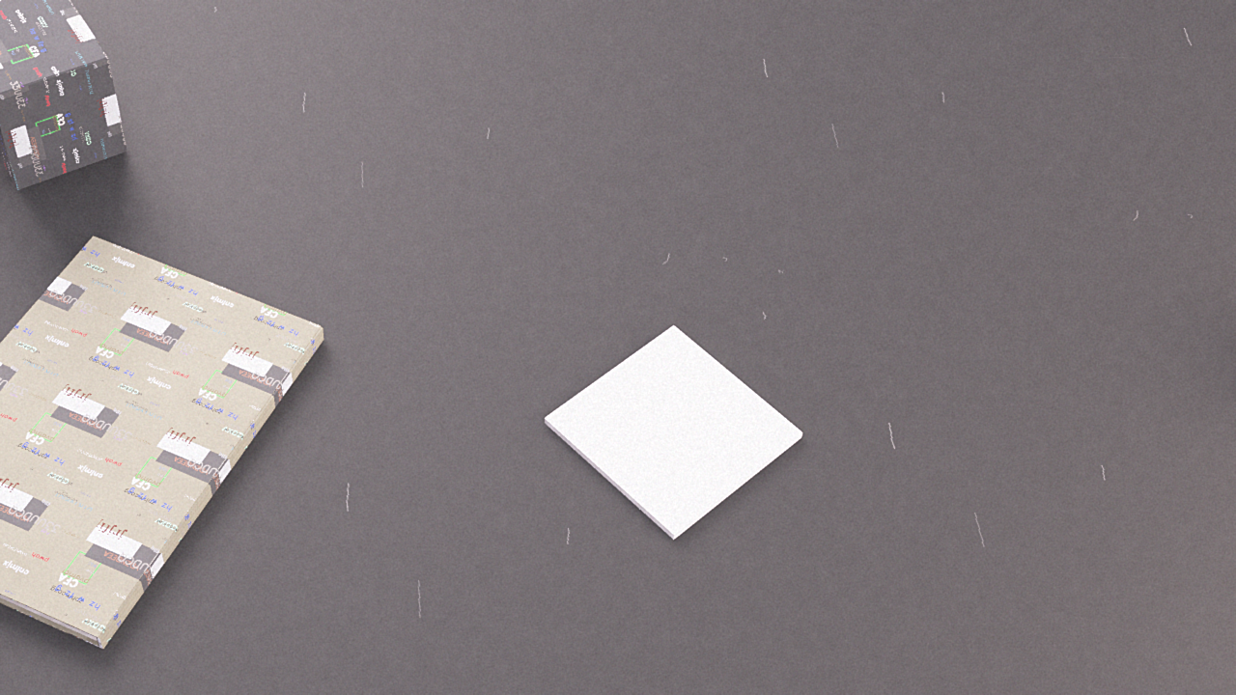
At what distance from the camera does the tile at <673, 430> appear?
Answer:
approximately 924 millimetres
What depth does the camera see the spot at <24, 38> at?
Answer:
approximately 973 millimetres
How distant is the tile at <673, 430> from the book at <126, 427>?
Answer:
approximately 279 millimetres
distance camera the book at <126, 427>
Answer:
approximately 892 millimetres
